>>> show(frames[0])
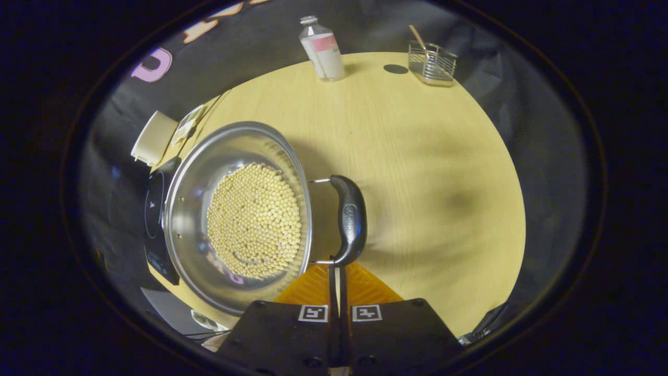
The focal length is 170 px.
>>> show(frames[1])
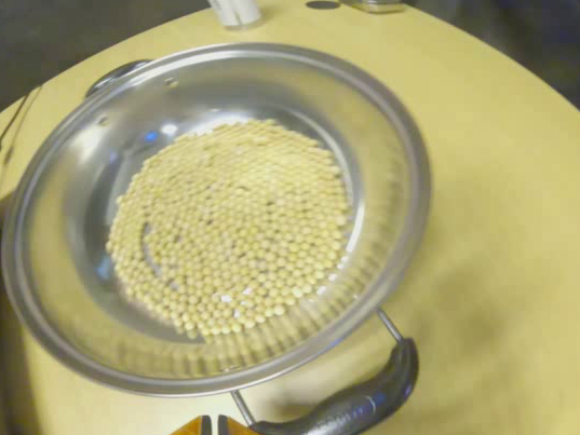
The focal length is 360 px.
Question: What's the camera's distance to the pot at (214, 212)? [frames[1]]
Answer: 25.1cm

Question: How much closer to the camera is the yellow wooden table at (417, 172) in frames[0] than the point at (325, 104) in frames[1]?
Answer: 5.2cm

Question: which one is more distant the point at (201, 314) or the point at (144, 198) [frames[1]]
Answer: The point at (144, 198)

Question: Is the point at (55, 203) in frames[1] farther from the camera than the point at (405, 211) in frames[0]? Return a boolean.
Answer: True

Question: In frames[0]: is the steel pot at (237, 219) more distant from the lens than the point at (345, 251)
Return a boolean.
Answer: True

